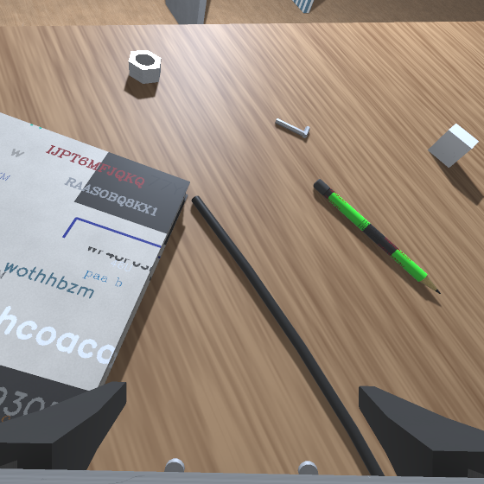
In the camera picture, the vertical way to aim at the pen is up.
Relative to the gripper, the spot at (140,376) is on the left.
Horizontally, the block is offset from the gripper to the right.
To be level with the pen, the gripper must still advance 11 cm.
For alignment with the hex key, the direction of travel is right.
